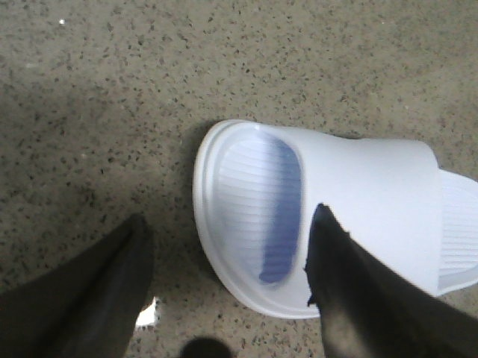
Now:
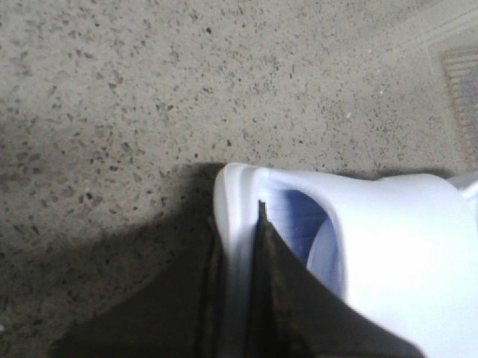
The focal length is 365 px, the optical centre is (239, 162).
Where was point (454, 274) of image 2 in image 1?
out of view
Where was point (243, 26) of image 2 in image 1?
[426, 101]
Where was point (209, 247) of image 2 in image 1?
on the gripper
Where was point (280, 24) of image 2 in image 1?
[448, 95]
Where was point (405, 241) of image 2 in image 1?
out of view
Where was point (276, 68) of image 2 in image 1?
[444, 126]
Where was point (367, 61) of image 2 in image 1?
out of view
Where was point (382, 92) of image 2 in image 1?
out of view
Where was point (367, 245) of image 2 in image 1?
out of view
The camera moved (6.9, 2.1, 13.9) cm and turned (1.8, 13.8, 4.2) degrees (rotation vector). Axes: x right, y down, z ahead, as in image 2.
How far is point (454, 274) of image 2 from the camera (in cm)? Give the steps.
Same point in image 1: out of view, so can't triangulate
Estimated depth ≈ 19.5 cm
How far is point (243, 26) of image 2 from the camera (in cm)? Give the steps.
Same point in image 1: (426, 101)
Lens distortion: small
With the camera's turn undone = (426, 101) rotated by (-1.8, -13.8, -4.2) degrees = (321, 108)
Parallax in y = 108 - 26 = 82 px
Pixels from centre = 108 - 162 = -54 px
Depth = (focal length × move down - pixels from centre × move ahead) / parallax = (365 × 2.1 - (-54) × 13.9) / 82 = (766.5 - (-750.6)) / 82 = 1517.1 / 82 = 18.5 cm
